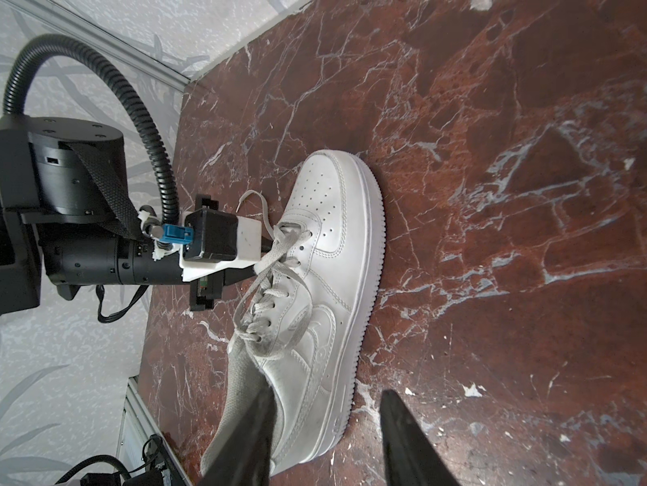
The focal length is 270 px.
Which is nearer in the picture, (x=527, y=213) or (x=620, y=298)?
(x=620, y=298)

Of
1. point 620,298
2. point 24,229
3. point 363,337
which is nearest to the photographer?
point 620,298

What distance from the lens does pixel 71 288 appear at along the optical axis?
233mm

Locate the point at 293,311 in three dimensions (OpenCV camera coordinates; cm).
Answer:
(-2.5, 5.2, 22.3)

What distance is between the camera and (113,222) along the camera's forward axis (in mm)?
222

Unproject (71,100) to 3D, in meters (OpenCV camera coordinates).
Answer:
(-0.535, -0.284, 0.580)

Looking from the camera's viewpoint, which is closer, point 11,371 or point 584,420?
point 584,420

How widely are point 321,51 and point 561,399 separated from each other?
0.400 meters

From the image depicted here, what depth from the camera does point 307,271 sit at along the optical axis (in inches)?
9.23

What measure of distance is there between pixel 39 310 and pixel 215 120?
53.1cm

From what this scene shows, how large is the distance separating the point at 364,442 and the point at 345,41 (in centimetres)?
40.4

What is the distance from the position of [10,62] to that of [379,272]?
2.538 feet

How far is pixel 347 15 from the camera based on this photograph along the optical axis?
0.329m

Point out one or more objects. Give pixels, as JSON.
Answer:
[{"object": "loose laces", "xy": [269, 286]}]

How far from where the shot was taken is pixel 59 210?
0.198 metres

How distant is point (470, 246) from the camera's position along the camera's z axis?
213 mm

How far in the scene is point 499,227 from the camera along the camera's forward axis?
0.660ft

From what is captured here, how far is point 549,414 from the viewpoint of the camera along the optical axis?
0.563 feet
